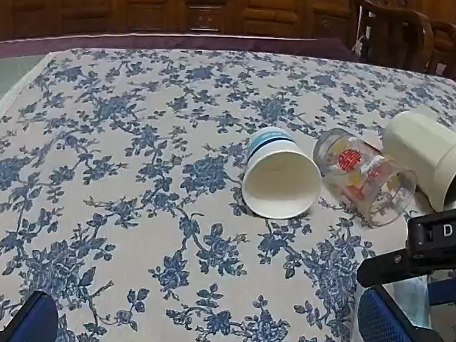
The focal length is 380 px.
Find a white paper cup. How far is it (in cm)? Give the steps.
Location: (282, 177)
Opposite edges: (245, 168), (321, 181)
Span in the image = sqrt((321 - 245)^2 + (181 - 168)^2) = 77 px
Real span ≈ 7.1 cm
Depth = focal length * real span / span in the image = 380 * 7.1 / 77 = 35.0 cm
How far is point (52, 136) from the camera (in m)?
0.448
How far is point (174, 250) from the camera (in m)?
0.310
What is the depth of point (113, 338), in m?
0.238
